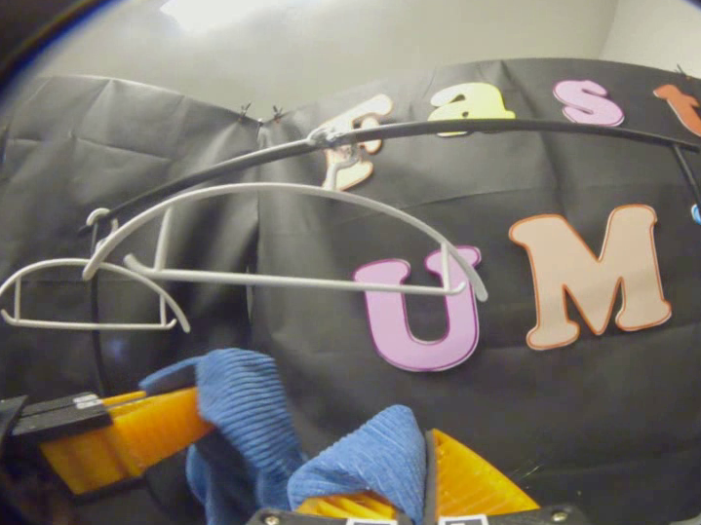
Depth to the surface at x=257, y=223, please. It's about 38.0 in away.
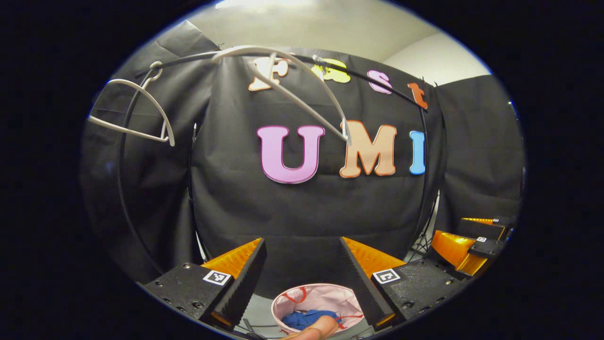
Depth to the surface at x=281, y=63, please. It's about 24.6 in away.
